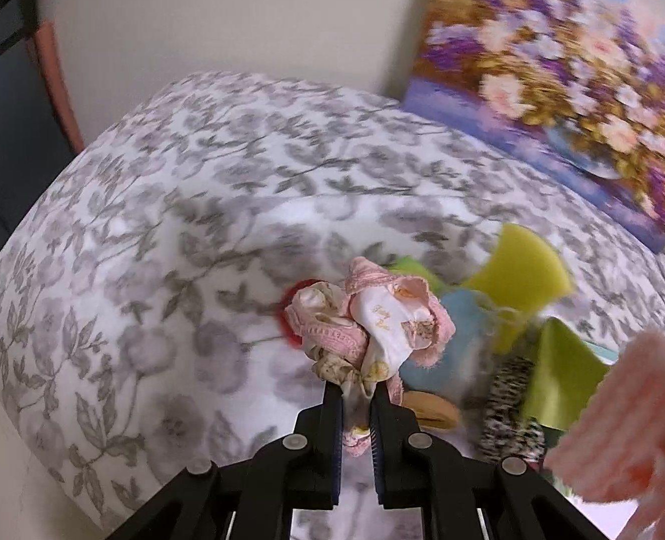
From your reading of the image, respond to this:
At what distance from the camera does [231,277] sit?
10.63 inches

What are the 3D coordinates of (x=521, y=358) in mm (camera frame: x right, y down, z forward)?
(160, 72, 216)

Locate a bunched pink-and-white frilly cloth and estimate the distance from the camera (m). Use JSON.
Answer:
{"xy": [373, 325], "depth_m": 0.106}

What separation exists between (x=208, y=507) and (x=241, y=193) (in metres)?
0.320

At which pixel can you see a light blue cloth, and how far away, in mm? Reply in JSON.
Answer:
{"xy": [463, 320], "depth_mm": 205}

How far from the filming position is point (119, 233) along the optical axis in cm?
29.4

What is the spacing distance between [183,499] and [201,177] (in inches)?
14.28

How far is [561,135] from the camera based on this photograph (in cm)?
35.4

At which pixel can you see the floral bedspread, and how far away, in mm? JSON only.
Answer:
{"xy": [153, 221], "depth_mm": 301}

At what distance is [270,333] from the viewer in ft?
0.801

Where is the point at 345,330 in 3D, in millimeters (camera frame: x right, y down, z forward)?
(5, 22, 109)

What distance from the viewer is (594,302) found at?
280mm

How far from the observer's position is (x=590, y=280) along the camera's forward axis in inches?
11.72

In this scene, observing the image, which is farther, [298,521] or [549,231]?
[549,231]

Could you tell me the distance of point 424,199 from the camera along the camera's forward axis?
319mm

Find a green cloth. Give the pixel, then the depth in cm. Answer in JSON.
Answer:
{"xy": [563, 375], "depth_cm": 19.2}

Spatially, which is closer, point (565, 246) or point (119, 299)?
point (119, 299)

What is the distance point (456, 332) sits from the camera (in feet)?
0.653

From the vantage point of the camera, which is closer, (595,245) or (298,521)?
(298,521)

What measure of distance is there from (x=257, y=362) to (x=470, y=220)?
0.273m

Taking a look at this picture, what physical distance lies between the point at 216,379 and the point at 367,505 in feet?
0.497
